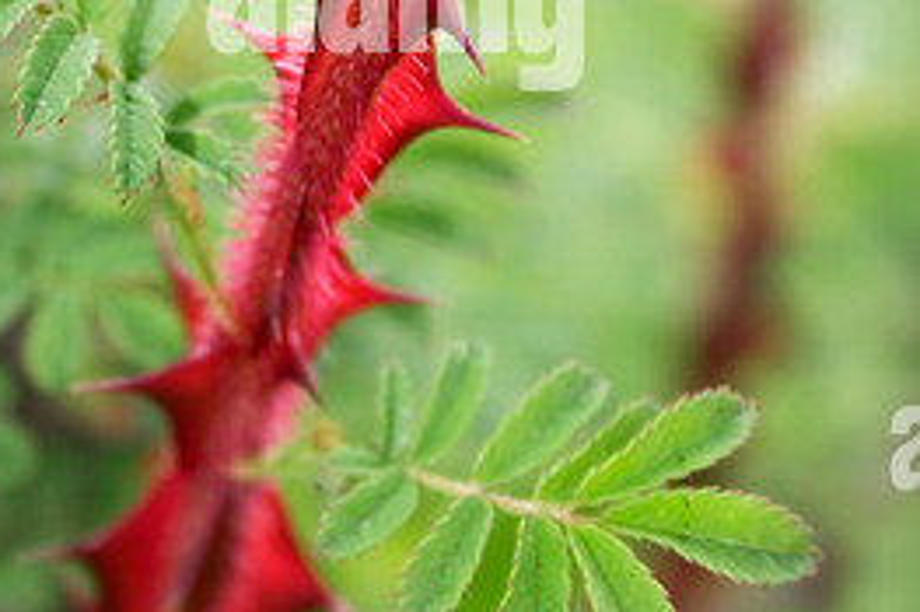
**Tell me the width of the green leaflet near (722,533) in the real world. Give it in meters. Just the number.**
0.005

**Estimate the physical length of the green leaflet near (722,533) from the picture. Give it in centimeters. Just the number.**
1.2

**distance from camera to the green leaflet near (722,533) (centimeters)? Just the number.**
17.8

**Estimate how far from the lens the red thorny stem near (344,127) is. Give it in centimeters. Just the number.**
18.0

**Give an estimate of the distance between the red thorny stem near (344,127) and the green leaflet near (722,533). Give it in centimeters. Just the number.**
3.1

